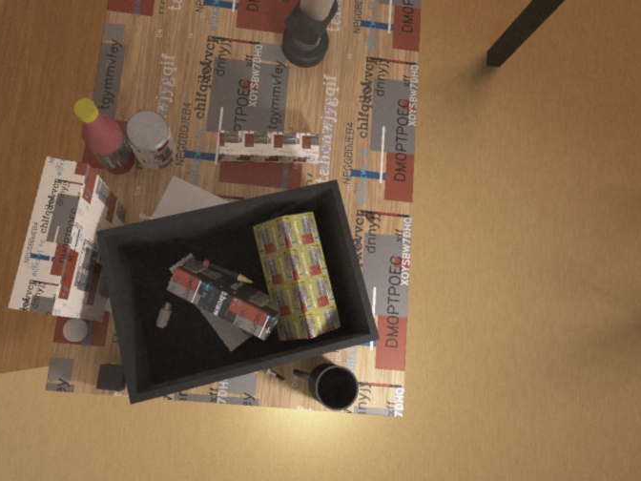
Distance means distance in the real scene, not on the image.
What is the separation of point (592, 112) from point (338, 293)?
1.736m

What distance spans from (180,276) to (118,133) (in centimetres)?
25.5

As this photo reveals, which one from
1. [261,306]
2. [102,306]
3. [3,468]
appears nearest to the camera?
[261,306]

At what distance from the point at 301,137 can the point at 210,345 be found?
0.414 metres

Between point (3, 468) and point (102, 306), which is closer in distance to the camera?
point (102, 306)

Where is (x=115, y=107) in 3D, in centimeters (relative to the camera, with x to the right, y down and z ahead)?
(-38.7, -25.2, 101.5)

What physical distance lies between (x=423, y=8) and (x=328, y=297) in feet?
5.682

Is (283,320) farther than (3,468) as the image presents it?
No

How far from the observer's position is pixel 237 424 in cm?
183.0

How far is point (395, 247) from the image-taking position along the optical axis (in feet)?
3.444

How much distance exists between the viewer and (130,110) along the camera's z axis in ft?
3.339

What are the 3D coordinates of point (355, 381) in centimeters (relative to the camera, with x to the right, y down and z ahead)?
(5.7, 23.2, 90.3)

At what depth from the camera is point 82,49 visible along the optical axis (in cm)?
155.7

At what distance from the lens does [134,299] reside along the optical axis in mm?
933

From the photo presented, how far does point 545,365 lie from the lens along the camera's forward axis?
203.0 centimetres

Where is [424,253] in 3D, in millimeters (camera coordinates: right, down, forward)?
(384, 48, 2036)

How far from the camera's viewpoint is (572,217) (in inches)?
84.73

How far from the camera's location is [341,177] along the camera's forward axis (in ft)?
3.473

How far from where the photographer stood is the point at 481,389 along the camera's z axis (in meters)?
1.979

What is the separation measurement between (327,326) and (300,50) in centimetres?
54.1

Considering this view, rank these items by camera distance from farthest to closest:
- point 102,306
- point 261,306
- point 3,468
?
point 3,468, point 102,306, point 261,306

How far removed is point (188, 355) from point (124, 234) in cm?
26.0
